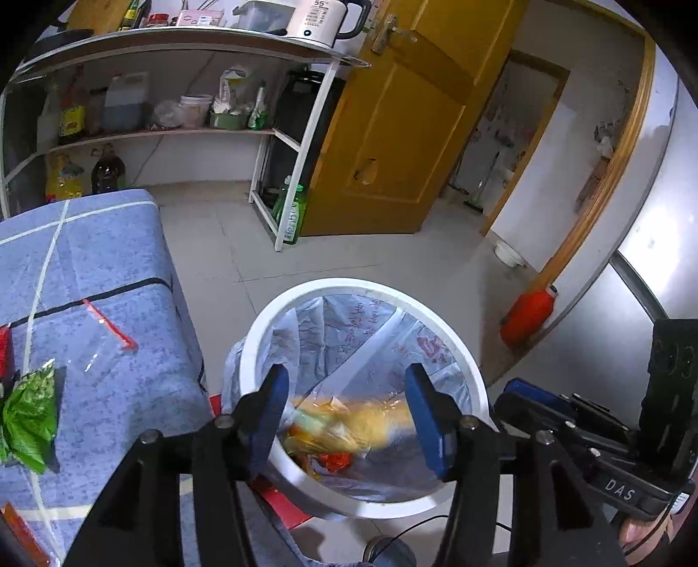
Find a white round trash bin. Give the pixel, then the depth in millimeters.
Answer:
[473,380], 257 millimeters

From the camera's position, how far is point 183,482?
0.10 metres

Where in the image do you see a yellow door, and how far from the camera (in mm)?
(406, 131), 949 mm

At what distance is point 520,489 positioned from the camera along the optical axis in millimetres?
52

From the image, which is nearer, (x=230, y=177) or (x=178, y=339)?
(x=178, y=339)

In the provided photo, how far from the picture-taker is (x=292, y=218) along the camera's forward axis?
934 millimetres

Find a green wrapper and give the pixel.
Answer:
(31, 412)

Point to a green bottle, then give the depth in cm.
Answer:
(292, 214), 92.9 cm

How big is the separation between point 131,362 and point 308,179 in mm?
960

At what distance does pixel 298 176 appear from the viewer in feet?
2.58

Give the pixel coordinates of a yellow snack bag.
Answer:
(354,421)

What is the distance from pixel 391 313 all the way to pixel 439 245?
141.1cm

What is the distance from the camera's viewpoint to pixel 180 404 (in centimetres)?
13.0

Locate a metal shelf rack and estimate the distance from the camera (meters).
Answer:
(313, 126), 0.678 meters

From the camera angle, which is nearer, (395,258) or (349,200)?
(349,200)

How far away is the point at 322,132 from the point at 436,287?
827mm

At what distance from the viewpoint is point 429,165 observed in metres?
1.17

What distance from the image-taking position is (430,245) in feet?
4.99

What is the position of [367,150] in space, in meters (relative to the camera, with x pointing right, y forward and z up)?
(0.088, 0.936, 0.583)

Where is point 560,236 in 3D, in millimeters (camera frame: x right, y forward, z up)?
(1798, 1646, 523)

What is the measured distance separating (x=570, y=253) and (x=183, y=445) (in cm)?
129.6

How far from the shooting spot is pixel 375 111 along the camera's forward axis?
31.81 inches

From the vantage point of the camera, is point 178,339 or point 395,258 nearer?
point 178,339
